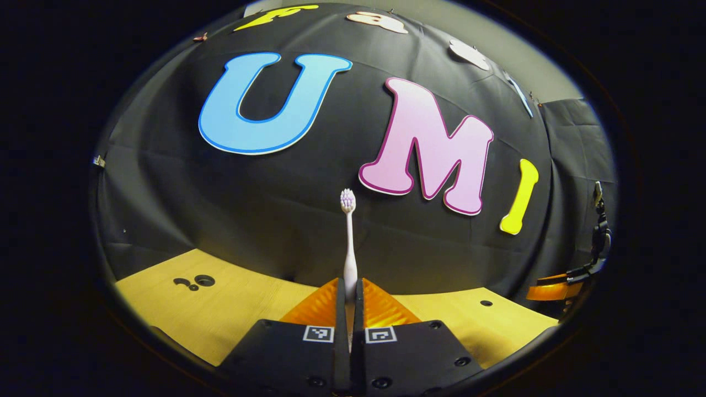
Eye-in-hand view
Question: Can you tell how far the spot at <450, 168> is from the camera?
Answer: I'd estimate 13.4 inches.

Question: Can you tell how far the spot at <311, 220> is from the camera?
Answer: I'd estimate 13.4 inches.

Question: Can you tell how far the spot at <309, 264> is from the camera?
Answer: I'd estimate 14.7 inches.

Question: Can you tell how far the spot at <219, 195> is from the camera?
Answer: I'd estimate 11.9 inches.

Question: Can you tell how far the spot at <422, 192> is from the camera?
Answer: I'd estimate 13.5 inches.

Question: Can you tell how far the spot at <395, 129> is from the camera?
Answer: I'd estimate 12.1 inches.

